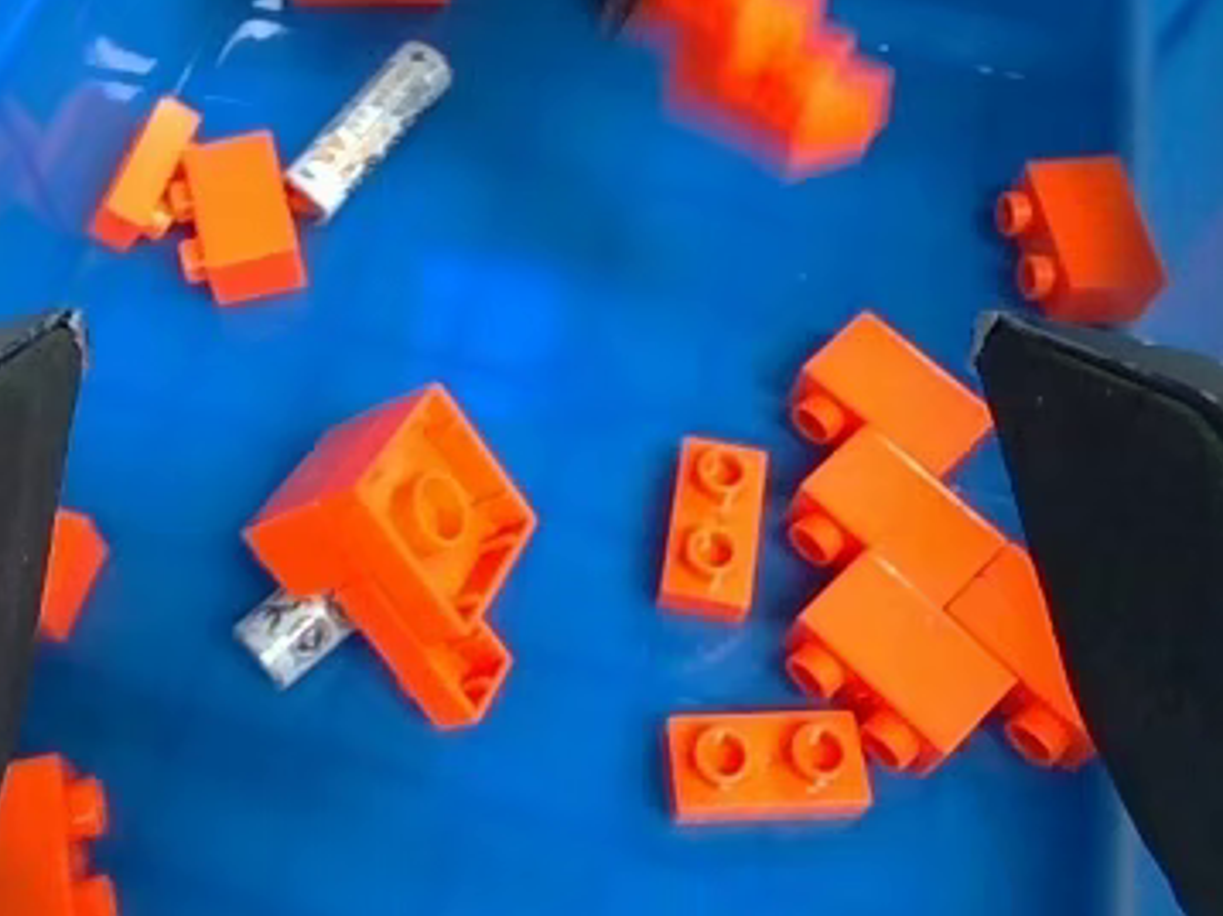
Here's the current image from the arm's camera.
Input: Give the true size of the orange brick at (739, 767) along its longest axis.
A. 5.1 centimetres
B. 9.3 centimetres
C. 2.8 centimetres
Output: C
